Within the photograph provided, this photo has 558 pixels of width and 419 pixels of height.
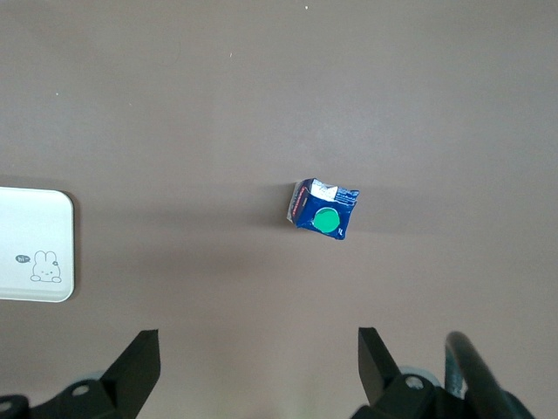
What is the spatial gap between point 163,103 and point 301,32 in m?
0.280

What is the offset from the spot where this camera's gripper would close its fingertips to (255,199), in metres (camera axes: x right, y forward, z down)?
(-0.037, 0.475, -0.081)

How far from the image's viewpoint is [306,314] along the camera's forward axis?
66.9 centimetres

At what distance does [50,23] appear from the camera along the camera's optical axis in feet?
1.966

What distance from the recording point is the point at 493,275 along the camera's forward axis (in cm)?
65.6

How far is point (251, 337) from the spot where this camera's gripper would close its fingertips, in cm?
55.0

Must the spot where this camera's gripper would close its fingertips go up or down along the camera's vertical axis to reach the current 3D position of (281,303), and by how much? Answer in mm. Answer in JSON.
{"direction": "down", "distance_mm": 122}

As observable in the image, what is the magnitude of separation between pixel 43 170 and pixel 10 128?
95mm

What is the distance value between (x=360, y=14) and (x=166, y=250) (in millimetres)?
562

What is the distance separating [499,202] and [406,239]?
0.188 m

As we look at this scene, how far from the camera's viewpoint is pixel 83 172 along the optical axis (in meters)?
0.633

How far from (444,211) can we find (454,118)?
174 mm

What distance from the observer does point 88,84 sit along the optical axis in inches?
24.12

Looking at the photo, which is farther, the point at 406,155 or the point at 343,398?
the point at 343,398

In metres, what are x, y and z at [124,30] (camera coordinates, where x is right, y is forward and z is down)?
(-0.281, 0.600, -0.324)

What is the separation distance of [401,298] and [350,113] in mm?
371

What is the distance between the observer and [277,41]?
60.1 cm

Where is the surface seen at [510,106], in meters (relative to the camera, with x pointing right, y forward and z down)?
(0.421, 0.613, -0.192)

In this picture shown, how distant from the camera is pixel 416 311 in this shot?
2.187 ft

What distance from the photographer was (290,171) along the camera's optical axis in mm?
632

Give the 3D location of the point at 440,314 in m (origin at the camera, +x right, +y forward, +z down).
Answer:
(0.318, 0.667, 0.206)

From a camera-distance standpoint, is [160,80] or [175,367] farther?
[175,367]

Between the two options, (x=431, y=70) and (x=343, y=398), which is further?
(x=343, y=398)

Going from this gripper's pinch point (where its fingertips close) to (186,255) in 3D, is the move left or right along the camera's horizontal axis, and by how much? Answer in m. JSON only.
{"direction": "left", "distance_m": 0.173}

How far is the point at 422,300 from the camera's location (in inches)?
26.13
